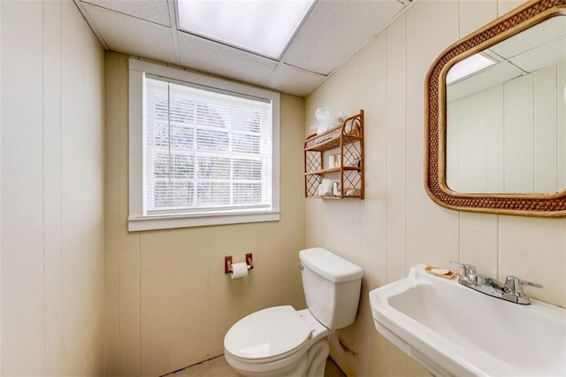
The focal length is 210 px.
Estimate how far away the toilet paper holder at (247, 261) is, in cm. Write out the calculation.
Endpoints: (224, 265), (253, 261)
True size ≈ 21.7 cm
Apparent size = sqrt((253 - 224)^2 + (265 - 261)^2) = 29 px
Depth = focal length * true size / apparent size = 210 * 21.7 / 29 = 157.1 cm
